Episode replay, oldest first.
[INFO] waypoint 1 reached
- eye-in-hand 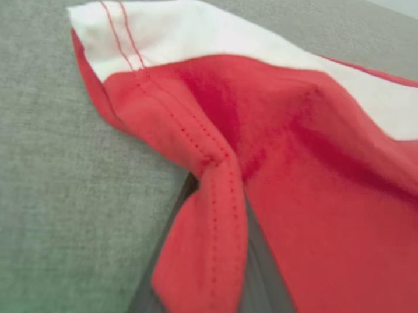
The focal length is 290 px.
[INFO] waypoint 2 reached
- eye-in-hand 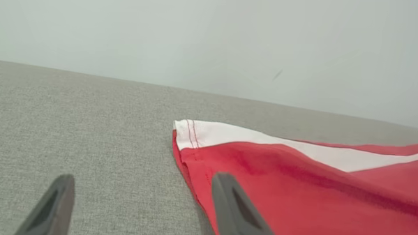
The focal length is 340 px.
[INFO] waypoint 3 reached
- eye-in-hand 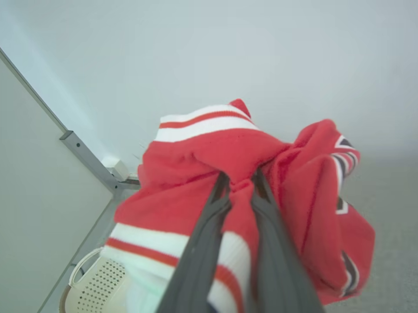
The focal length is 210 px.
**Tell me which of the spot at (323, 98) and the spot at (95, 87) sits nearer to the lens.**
spot at (323, 98)

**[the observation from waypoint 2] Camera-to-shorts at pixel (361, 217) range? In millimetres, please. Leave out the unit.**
262

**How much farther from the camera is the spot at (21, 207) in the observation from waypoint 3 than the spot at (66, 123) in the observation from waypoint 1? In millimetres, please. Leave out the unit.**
543

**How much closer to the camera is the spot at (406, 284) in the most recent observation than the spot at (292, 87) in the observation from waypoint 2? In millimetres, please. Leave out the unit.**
470

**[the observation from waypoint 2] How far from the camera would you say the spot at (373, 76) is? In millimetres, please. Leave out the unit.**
711

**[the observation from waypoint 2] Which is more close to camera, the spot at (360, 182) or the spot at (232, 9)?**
spot at (360, 182)

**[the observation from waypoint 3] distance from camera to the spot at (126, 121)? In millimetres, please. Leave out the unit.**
695

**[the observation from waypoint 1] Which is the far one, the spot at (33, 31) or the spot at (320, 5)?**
spot at (320, 5)

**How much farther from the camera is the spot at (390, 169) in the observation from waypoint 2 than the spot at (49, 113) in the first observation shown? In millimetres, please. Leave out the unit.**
233

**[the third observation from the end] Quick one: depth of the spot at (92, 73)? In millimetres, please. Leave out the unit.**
105

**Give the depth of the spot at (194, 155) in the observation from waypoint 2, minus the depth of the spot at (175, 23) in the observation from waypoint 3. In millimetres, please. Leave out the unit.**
-169

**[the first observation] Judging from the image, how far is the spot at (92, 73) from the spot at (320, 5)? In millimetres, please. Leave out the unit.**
196

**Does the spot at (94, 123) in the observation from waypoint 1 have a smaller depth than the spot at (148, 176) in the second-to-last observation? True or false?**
true

